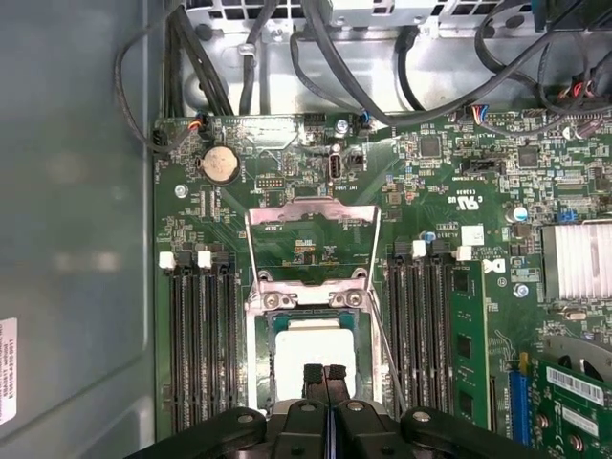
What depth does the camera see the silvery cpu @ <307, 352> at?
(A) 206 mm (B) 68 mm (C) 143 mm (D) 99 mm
(A)
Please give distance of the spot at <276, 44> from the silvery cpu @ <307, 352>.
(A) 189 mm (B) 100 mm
(A)
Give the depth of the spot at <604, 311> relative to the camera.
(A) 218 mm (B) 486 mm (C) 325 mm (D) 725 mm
(A)
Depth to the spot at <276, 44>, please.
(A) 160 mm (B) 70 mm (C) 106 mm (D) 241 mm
(D)
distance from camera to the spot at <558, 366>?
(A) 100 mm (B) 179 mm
(B)
